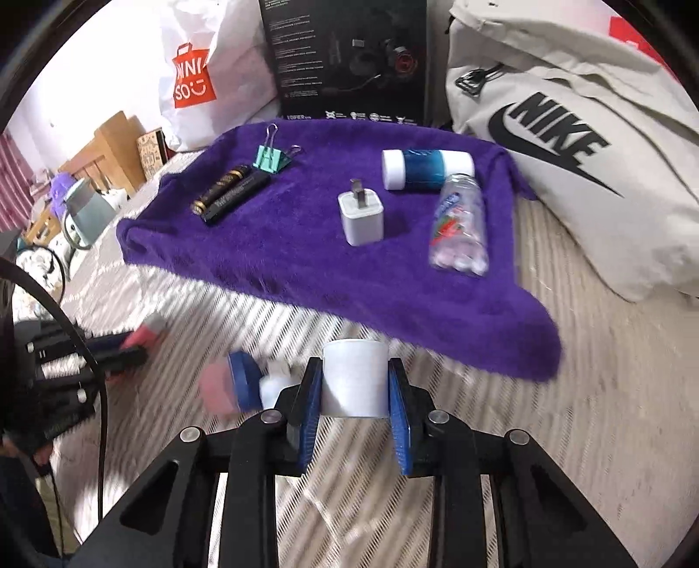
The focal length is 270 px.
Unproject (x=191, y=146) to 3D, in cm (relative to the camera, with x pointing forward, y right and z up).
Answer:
(33.8, -27.7, 25.4)

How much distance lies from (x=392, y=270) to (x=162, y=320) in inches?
7.19

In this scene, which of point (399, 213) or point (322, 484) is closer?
point (322, 484)

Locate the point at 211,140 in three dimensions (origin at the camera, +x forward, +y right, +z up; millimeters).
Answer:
(327, -227, 248)

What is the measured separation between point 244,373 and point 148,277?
0.175m

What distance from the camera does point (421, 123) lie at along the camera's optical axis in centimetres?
28.1

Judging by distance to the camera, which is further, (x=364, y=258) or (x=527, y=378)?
(x=364, y=258)

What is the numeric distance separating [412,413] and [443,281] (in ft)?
0.353

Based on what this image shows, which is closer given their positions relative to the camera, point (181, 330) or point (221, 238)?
point (181, 330)

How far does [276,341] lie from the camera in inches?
6.34

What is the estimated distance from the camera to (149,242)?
7.20 inches

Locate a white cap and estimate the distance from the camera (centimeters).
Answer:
(355, 378), 10.0 centimeters

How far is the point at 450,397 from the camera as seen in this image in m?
0.134

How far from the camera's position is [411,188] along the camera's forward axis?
8.35 inches

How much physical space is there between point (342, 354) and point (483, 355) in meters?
0.078

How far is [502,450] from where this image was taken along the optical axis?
0.208ft

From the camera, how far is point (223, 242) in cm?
20.8

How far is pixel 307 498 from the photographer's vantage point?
110mm
